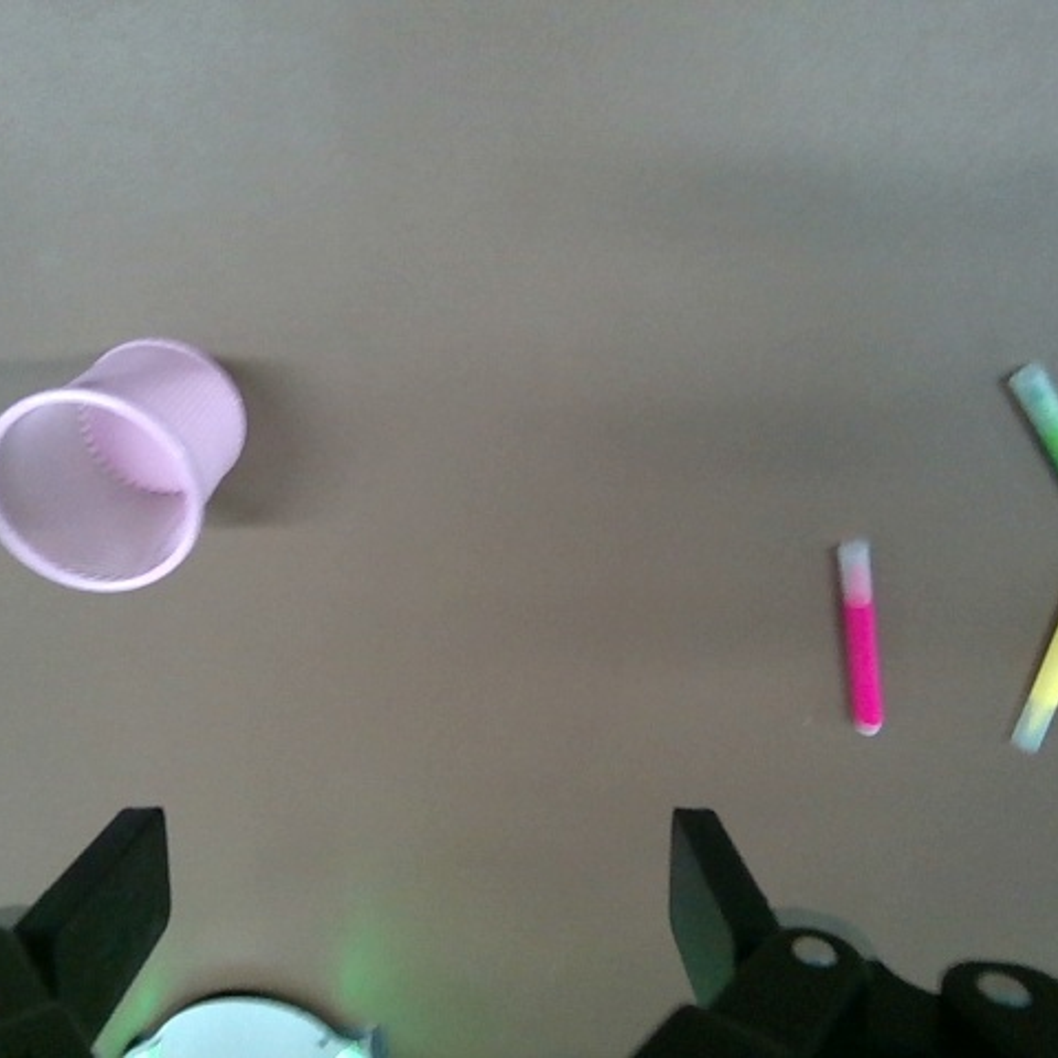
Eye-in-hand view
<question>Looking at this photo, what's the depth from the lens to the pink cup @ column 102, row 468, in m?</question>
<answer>approximately 0.437 metres</answer>
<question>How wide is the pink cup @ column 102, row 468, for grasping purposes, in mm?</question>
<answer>approximately 86 millimetres</answer>
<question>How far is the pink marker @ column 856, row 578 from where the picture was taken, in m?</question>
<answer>approximately 0.476 metres</answer>
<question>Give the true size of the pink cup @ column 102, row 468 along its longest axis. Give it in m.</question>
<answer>approximately 0.125 metres</answer>
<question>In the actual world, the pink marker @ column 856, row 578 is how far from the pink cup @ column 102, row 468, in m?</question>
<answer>approximately 0.411 metres</answer>
